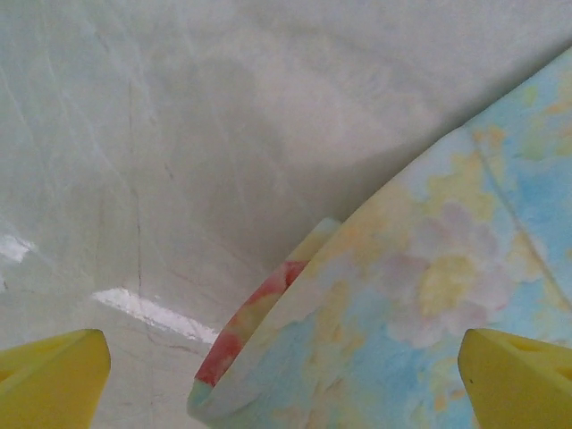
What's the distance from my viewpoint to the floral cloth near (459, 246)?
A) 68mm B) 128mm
B)

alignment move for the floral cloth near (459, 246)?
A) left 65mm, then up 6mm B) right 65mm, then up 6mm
B)

